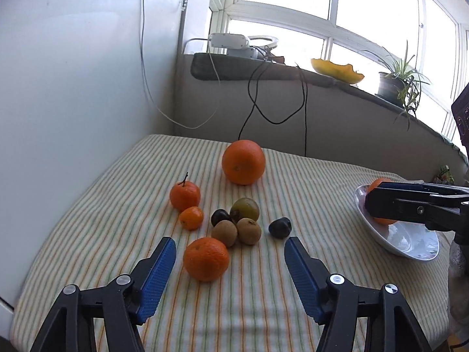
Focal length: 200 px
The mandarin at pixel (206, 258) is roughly 37 millimeters across.
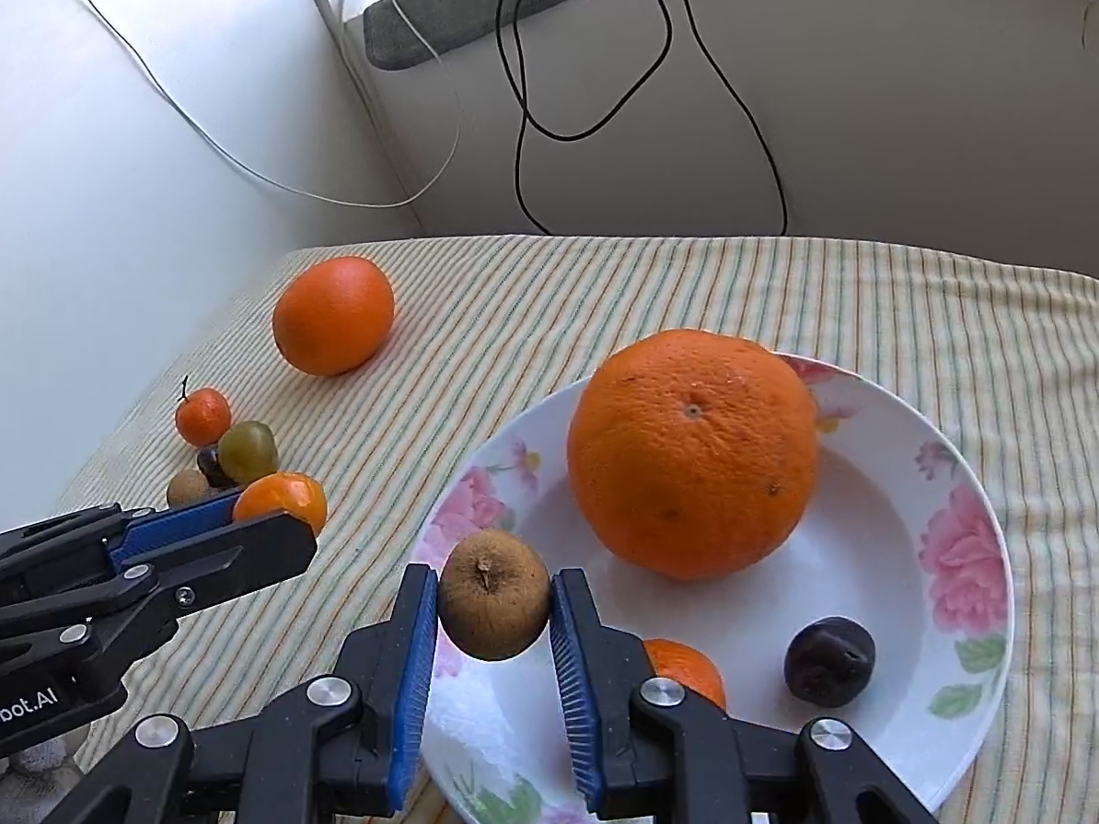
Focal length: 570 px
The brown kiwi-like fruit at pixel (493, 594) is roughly 24 millimeters across.
